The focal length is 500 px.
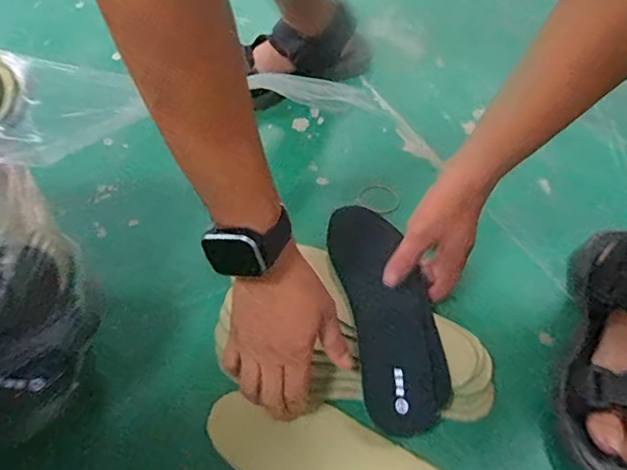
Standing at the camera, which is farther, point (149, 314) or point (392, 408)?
point (149, 314)

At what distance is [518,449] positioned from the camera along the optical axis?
1.461 ft

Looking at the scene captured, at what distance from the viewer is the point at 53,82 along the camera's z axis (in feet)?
1.18

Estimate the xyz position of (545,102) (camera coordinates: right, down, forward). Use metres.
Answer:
(0.161, -0.092, 0.359)

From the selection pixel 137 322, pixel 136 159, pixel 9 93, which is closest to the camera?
pixel 9 93

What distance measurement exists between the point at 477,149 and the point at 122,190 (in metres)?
0.43

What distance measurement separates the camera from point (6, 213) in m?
0.36

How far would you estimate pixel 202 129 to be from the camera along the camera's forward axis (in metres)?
0.31

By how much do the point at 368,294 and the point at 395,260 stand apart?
47 millimetres

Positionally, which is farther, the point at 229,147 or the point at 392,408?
the point at 392,408

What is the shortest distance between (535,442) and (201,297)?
34.7 cm

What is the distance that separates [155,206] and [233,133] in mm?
328

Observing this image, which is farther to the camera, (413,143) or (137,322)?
(413,143)

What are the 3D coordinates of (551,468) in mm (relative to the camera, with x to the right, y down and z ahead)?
(195, 192, 423)

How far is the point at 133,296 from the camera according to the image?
21.47 inches

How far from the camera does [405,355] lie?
45.2cm

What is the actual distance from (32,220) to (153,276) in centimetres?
19.2

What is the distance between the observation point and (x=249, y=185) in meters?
0.34

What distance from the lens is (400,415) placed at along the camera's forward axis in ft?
1.41

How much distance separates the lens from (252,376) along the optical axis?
418 millimetres

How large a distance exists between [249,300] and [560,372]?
11.88 inches

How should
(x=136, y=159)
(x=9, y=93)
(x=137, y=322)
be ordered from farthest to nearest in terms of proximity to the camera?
(x=136, y=159)
(x=137, y=322)
(x=9, y=93)

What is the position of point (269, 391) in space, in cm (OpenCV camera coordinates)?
(-3.7, 13.0, 41.5)
